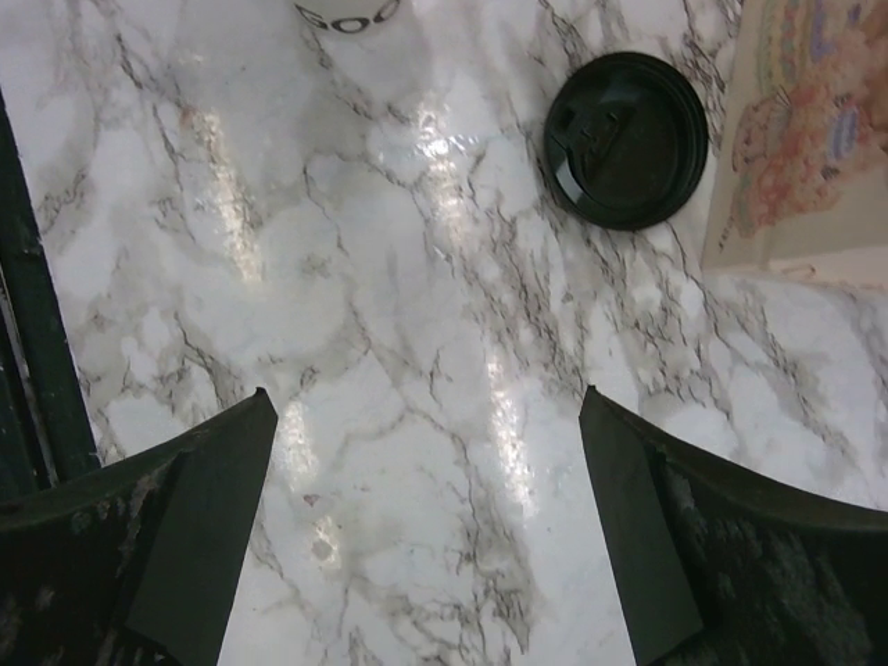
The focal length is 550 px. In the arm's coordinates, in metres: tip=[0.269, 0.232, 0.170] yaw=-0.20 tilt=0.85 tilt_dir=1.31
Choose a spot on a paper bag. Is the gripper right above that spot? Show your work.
Paper bag: at (799, 200)
Where the gripper would land: (418, 364)
Error right in the picture ≈ 0.165 m
Error up in the picture ≈ 0.074 m
Picture right, in the arm's axes = (cos(yaw), sin(yaw)) = (cos(-0.20), sin(-0.20)) = (0.980, -0.199)
Picture up, in the arm's axes = (-sin(yaw), cos(yaw)) = (0.199, 0.980)
Move = error right × picture right + error up × picture up = 0.165 × (0.980, -0.199) + 0.074 × (0.199, 0.980) = (0.176, 0.040) m
New position = tip + move = (0.269, 0.232) + (0.176, 0.040) = (0.445, 0.272) m
Distance to move = √(0.176² + 0.040²) = 0.180 m
Lined up (within 0.02 m)? 0.180 ≥ 0.02, so no
